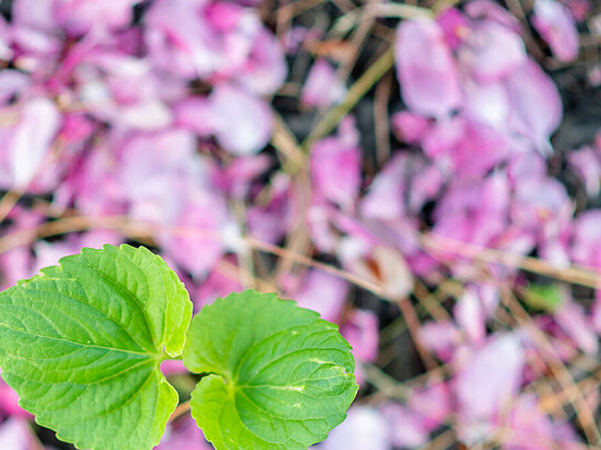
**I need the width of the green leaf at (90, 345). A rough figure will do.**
3 centimetres

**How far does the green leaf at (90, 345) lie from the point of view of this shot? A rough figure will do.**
13 centimetres

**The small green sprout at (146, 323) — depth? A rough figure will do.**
14 centimetres

